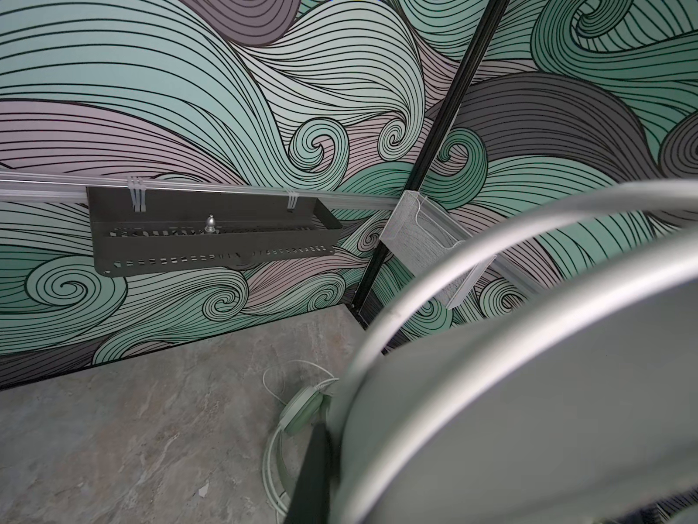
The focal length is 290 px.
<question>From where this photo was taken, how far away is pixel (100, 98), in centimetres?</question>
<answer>39.1 cm</answer>
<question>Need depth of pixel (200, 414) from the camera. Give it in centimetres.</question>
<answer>59.6 cm</answer>
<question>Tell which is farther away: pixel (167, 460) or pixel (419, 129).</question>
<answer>pixel (419, 129)</answer>
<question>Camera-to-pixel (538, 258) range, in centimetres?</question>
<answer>66.5 cm</answer>
